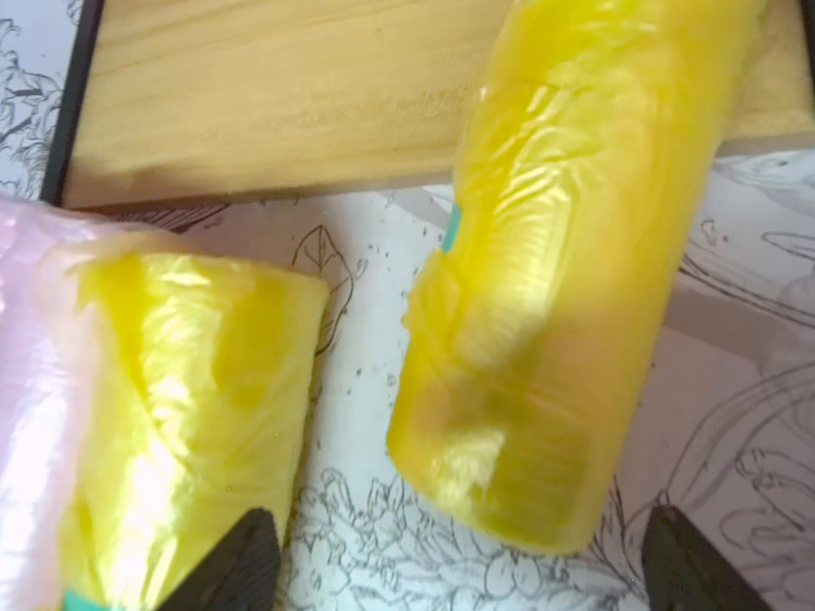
camera range to the yellow roll at [596, 176] ... 0.098 meters
pre-approach fingertip alignment for the bottom board at [293, 33] ... 0.062 meters left, 0.068 meters up
wrist frame vert delta from the tool axis to the yellow roll at [596, 176] ... 0.055 meters up
side shift to align with the yellow roll at [596, 176] ... 0.025 meters right
end effector to the bottom board at [293, 33] axial ... 0.140 meters
